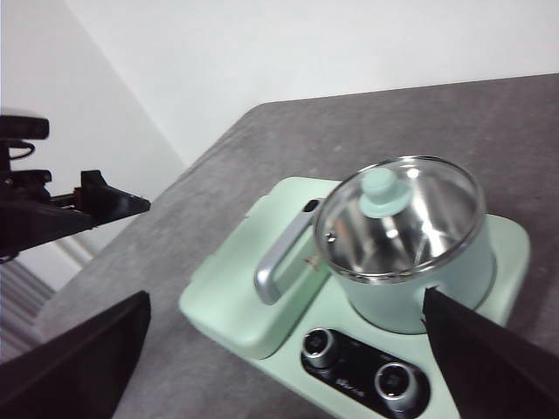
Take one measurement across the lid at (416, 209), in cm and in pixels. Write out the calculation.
Actual size: about 15.2 cm
Opposite edges: (321, 253), (476, 183)
Apparent size = sqrt((476 - 321)^2 + (253 - 183)^2) = 170 px
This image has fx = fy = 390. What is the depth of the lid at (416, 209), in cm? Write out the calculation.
Depth = focal length * actual size / apparent size = 390 * 15.2 / 170 = 34.9 cm
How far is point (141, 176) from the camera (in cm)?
153.5
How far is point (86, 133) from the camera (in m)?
1.38
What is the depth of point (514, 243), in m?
0.39
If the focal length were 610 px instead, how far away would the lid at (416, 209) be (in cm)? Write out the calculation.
Depth = focal length * actual size / apparent size = 610 * 15.2 / 170 = 54.5 cm
